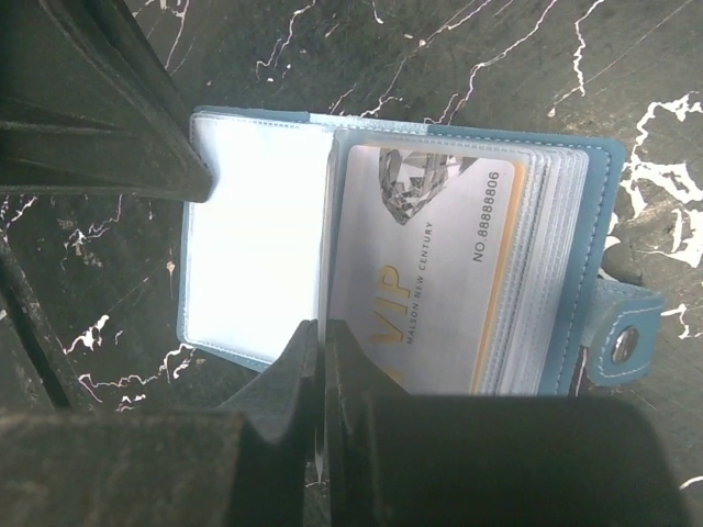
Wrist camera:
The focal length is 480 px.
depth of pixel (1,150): 14.0 centimeters
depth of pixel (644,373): 14.7 centimeters
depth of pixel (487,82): 15.4 centimeters
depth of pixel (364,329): 15.6 centimeters
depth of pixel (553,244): 13.1 centimeters
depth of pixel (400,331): 15.0 centimeters
